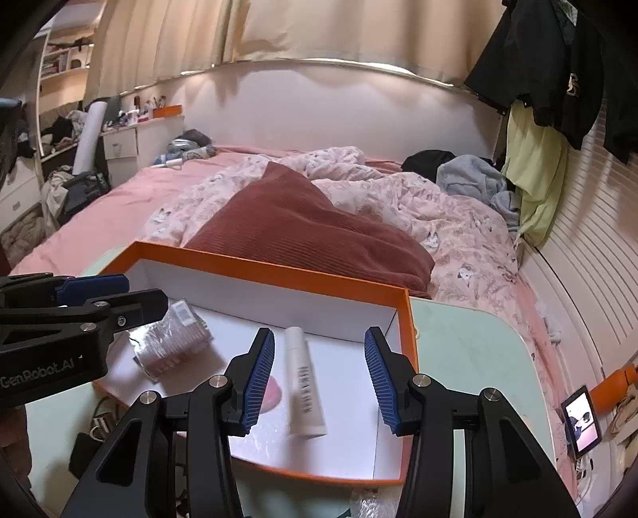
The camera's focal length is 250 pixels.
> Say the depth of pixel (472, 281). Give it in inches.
about 19.6 inches
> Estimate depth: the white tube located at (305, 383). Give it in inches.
about 6.1 inches
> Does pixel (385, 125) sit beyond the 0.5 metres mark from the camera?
yes
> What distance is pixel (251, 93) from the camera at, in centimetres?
about 104.4 centimetres
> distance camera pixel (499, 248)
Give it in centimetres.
about 65.1 centimetres
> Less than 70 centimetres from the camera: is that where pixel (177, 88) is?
no
